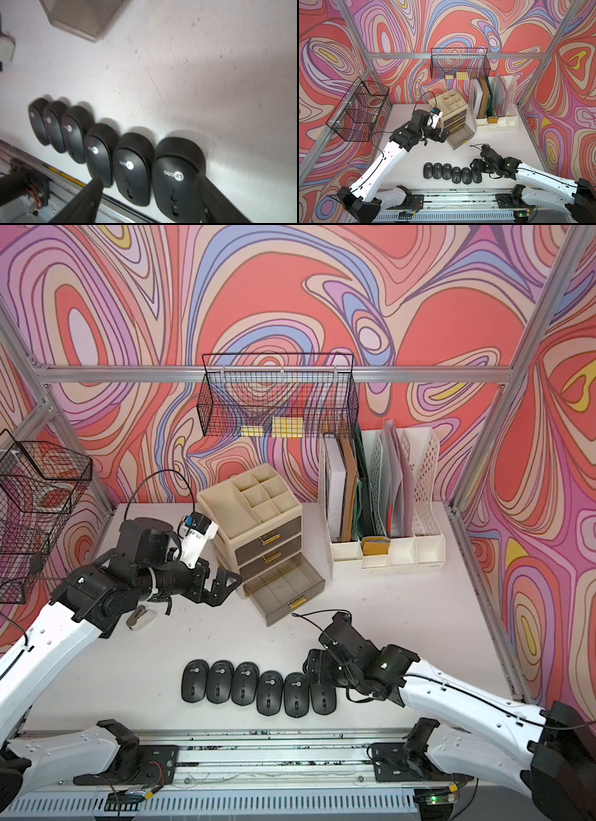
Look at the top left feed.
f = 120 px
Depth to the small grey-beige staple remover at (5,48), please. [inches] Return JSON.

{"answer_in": 12.8}

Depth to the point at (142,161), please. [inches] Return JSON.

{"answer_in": 6.0}

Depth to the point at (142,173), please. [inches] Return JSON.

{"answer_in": 6.1}

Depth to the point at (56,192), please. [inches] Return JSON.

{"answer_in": 11.8}

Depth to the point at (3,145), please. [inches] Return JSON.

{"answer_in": 16.5}

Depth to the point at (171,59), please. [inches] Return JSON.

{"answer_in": 5.9}

